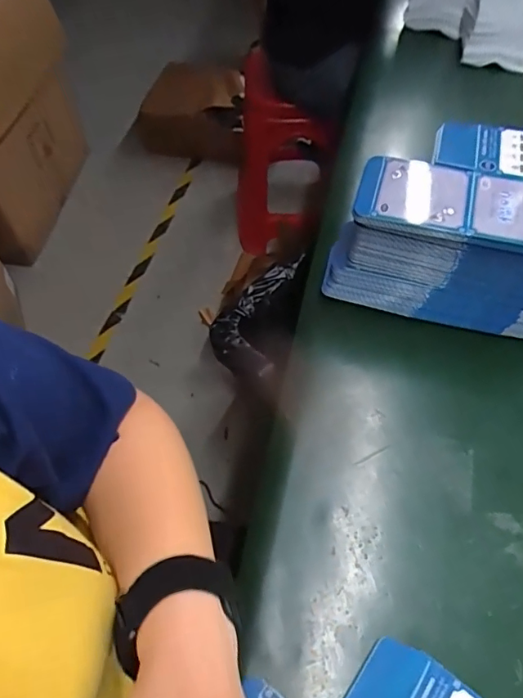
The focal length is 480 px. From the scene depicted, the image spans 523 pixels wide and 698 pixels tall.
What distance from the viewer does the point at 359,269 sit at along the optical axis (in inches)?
17.95

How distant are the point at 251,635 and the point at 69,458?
0.18 meters

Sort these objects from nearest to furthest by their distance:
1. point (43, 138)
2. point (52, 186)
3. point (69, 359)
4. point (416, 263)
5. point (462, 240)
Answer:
1. point (69, 359)
2. point (462, 240)
3. point (416, 263)
4. point (43, 138)
5. point (52, 186)

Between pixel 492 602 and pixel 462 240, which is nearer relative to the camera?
pixel 492 602

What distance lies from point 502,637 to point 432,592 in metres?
0.05

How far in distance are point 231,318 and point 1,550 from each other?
1.808ft

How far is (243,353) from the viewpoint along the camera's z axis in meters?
0.71

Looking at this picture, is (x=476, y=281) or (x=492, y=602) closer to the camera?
(x=492, y=602)

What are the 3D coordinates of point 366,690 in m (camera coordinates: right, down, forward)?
(0.072, 0.231, 0.313)

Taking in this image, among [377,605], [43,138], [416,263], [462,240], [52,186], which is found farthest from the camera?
[52,186]

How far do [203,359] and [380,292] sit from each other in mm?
868

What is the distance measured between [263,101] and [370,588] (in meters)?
1.13

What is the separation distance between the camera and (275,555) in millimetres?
362

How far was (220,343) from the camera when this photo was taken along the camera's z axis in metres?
0.74

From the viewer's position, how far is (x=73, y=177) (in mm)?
1502

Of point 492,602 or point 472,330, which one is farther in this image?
point 472,330

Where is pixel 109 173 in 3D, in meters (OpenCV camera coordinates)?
(-0.460, -0.536, 1.526)

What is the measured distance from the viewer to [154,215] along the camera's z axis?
1646 millimetres

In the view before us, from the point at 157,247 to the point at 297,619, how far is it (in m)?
1.31

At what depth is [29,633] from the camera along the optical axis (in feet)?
0.67

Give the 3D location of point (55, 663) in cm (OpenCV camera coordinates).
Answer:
(-8.6, 13.3, 20.7)

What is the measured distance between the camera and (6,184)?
1.44 meters

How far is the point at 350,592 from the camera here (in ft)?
1.14
